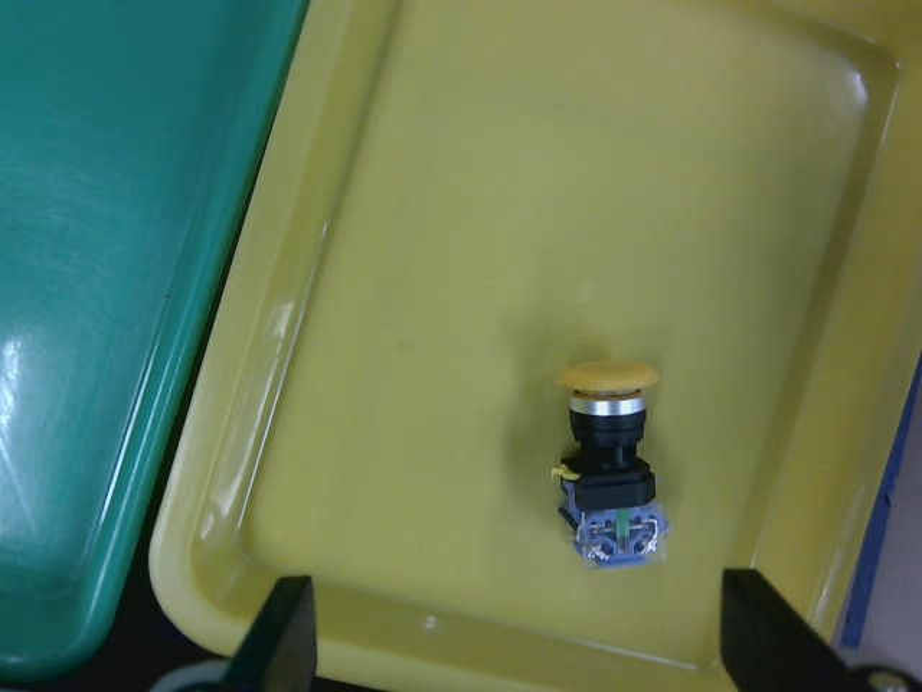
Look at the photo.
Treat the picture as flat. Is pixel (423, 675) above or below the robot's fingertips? In the picture, pixel (423, 675) is below the robot's fingertips.
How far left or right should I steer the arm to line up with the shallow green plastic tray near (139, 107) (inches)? My estimate is 5.3 in left.
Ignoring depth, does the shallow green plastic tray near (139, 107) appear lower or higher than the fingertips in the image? The shallow green plastic tray near (139, 107) is higher in the image.
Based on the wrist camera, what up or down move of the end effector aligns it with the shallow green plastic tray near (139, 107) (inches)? Looks like 5.4 in up.
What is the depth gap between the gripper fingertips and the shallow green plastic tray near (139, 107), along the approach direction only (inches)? Estimated 4.2 in.
